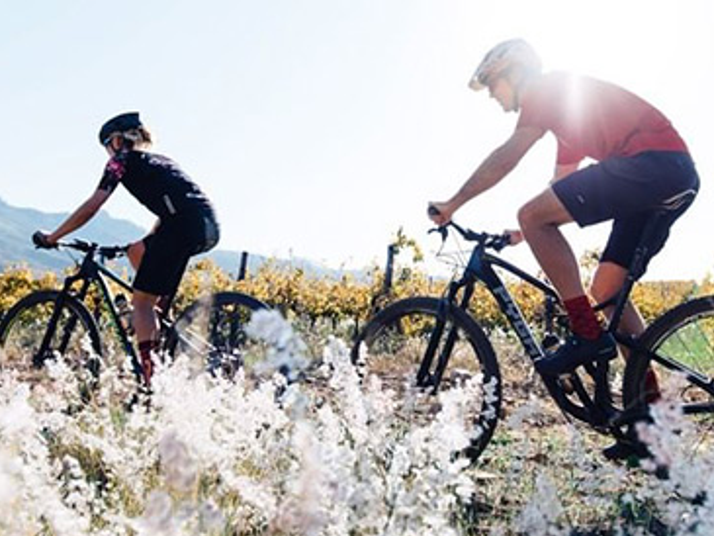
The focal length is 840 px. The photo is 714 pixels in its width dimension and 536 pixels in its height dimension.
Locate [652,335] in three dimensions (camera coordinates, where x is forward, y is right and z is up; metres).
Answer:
(4.04, 1.44, -0.33)

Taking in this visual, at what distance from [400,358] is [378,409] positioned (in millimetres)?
5336

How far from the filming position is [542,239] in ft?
13.9

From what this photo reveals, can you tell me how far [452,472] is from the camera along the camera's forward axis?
1.79m

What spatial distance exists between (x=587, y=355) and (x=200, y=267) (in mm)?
8814

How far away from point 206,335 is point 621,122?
314cm

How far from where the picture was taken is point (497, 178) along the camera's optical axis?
440 cm

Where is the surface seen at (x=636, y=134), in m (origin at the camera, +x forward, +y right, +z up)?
(4.04, 1.37, 0.66)

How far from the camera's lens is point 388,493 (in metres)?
1.80

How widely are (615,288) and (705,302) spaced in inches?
17.2

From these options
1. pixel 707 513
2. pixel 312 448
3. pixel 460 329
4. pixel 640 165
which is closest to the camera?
pixel 707 513

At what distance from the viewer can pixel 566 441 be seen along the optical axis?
4.76 metres

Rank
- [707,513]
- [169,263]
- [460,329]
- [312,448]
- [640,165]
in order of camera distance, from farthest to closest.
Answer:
1. [169,263]
2. [460,329]
3. [640,165]
4. [312,448]
5. [707,513]

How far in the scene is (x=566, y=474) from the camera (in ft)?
12.4

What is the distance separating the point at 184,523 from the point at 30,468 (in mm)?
428

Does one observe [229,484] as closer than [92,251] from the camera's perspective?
Yes

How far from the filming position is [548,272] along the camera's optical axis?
4.23 meters

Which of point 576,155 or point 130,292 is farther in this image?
point 130,292

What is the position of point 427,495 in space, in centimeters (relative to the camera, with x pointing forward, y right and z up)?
(184, 16, -49)

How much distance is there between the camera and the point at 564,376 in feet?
14.3

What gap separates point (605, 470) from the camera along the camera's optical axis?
3.71 meters

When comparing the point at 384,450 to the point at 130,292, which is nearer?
the point at 384,450

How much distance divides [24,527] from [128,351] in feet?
14.6
